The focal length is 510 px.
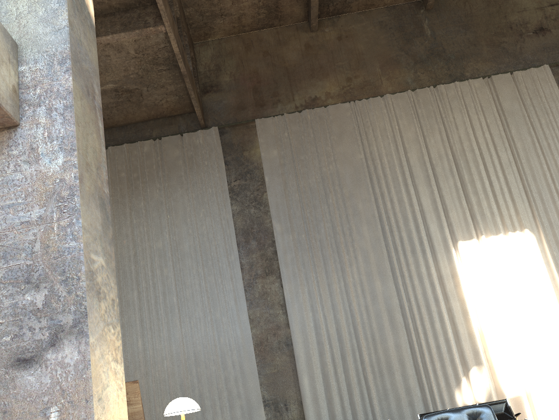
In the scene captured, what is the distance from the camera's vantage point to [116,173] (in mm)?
13256

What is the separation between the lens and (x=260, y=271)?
39.9 ft

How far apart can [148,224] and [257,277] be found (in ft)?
9.93

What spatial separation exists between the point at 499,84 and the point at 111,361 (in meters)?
13.0

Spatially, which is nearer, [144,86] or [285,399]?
[285,399]

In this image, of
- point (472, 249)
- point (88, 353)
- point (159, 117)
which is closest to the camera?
point (88, 353)

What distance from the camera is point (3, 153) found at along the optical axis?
144 inches

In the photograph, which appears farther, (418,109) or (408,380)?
(418,109)

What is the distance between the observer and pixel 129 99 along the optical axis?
13.1m

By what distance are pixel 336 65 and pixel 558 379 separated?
9.45 m

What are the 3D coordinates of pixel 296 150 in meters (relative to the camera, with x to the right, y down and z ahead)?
(0.42, -1.47, 13.22)

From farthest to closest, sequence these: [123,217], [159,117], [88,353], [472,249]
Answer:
[159,117], [123,217], [472,249], [88,353]

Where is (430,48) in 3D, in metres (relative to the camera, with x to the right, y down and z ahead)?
(4.02, -4.25, 14.42)

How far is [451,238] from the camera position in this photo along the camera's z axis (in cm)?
1213

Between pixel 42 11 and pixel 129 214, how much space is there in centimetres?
894

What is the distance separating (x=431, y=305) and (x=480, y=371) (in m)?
1.74

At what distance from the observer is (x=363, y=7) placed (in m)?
15.0

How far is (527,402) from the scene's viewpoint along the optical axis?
1051cm

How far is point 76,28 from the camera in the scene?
4.27 metres

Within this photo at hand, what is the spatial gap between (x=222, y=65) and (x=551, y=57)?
868 cm

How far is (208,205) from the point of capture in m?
12.7

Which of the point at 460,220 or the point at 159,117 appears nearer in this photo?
the point at 460,220

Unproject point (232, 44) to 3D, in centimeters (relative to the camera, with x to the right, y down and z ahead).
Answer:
(-130, -453, 1486)
